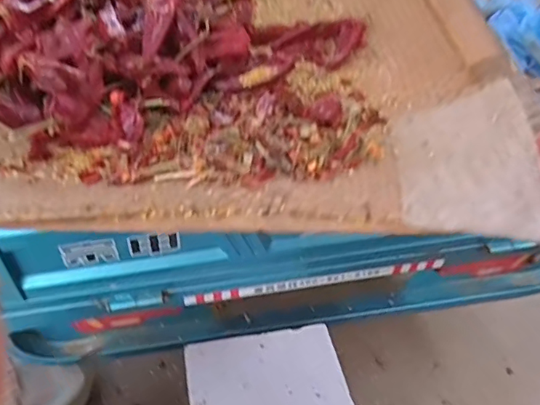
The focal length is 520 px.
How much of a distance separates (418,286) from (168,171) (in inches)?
27.71

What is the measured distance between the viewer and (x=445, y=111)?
58.3 centimetres

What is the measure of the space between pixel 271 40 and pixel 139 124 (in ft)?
0.810

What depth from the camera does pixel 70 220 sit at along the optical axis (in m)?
0.419

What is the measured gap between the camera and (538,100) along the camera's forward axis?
21.04 inches

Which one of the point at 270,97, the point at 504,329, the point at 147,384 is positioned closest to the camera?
the point at 270,97

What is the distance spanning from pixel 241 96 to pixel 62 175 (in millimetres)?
222

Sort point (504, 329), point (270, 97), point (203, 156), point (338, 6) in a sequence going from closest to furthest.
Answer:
1. point (203, 156)
2. point (270, 97)
3. point (338, 6)
4. point (504, 329)

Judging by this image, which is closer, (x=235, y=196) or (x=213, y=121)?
(x=235, y=196)

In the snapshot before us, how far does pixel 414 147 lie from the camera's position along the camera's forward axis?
1.821ft

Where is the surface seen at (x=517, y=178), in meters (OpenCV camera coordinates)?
(0.218, -0.021, 0.492)

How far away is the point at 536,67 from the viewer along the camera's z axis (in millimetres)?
676

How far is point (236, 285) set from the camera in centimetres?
83.9

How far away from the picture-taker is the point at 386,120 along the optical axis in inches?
23.20

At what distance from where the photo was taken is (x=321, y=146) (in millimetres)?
544

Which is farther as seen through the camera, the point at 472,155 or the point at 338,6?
the point at 338,6

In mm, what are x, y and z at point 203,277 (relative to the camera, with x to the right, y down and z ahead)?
(-107, 118, 808)

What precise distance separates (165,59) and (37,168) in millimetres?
181

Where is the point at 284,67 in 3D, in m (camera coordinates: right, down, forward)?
(0.014, -0.154, 0.598)

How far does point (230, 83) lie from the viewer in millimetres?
591

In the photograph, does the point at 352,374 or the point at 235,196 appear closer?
the point at 235,196

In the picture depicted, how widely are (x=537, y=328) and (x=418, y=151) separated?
112.5cm

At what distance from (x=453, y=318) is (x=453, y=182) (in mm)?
1046
